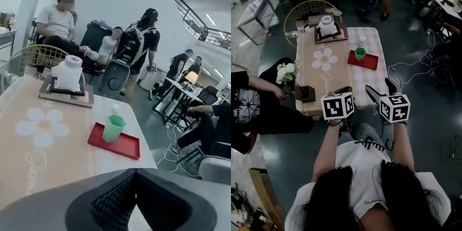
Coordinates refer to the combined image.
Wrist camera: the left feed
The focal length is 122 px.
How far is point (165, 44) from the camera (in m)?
3.421
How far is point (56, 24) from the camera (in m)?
1.272
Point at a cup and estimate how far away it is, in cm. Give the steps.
Pixel: (113, 130)
Opposite edges: (105, 140), (119, 115)
Size in the image = sqrt((119 - 105)**2 + (140 - 115)**2) = 29 px
True size ~ 10.2 cm
Depth = focal length * true size / size in the image = 122 * 10.2 / 29 = 42.9 cm
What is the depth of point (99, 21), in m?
2.221
